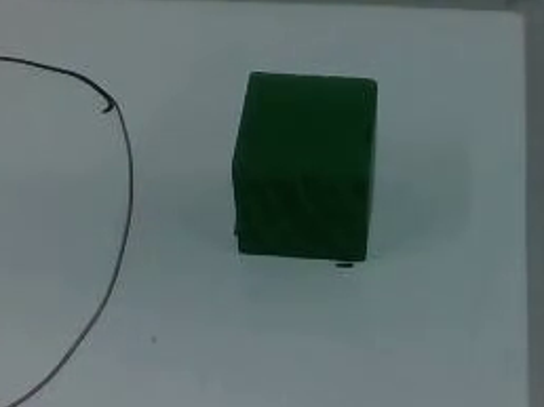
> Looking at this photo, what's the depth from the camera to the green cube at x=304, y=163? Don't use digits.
four hundred fifty-one millimetres
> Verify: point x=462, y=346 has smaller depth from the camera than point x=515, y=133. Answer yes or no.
yes
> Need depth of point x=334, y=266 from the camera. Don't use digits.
four hundred eighty-two millimetres
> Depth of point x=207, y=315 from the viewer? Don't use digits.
four hundred seventy millimetres
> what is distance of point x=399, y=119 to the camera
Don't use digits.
five hundred thirty-five millimetres
